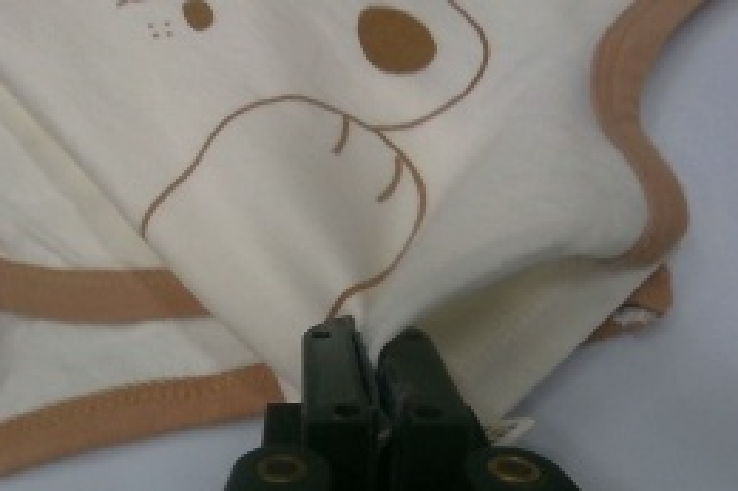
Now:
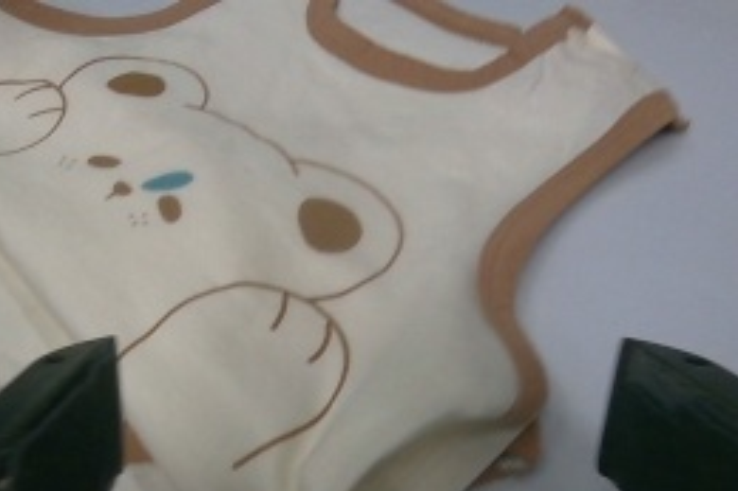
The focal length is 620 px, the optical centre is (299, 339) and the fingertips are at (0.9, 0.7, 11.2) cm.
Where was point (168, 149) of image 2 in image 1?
out of view
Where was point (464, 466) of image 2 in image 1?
[578, 317]
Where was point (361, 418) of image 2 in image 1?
[449, 258]
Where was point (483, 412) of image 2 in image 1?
[604, 244]
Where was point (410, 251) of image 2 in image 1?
[497, 67]
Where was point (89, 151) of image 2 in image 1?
out of view
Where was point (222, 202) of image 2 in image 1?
[263, 6]
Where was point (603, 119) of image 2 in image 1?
out of view
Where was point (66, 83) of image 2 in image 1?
out of view
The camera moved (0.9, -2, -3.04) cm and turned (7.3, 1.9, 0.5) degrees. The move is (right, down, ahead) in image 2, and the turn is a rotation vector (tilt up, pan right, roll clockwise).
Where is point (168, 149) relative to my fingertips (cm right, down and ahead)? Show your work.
Match in image 1: out of view, so can't triangulate
Depth ≈ 21.4 cm
Right of the camera = (x − centre x) × depth / focal length = (168 − 299) × 21.4 / 620 = -4.5 cm
Down from the camera = (y − centre y) × depth / focal length = (149 − 339) × 21.4 / 620 = -6.6 cm
Offset = (right, down, depth) − fingertips = (-4.5, -6.6, 21.4) − (0.9, 0.7, 11.2) = (-5.4, -7.3, 10.2) cm
Between the fingers? no
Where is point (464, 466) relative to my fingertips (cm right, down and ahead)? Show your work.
Match in image 1: (578, 317)
Lens distortion: small
Without the rotation = (578, 317) rotated by (-7.3, -1.9, -0.5) degrees = (555, 394)
Disparity in x = 555 − 464 = 91 px
Pixels from centre = 555 − 299 = 256 px
Depth = (focal length × move right − pixels from centre × move ahead) / disparity = (620 × 0.9 − 256 × (-3.04)) / 91 = (558 − (-778.24)) / 91 = 1336.24 / 91 = 14.7 cm
Right of the camera = (x − centre x) × depth / focal length = (464 − 299) × 14.7 / 620 = 3.9 cm
Down from the camera = (y − centre y) × depth / focal length = (466 − 339) × 14.7 / 620 = 3.0 cm
Offset = (right, down, depth) − fingertips = (3.9, 3.0, 14.7) − (0.9, 0.7, 11.2) = (3.0, 2.3, 3.5) cm
Between the fingers? no
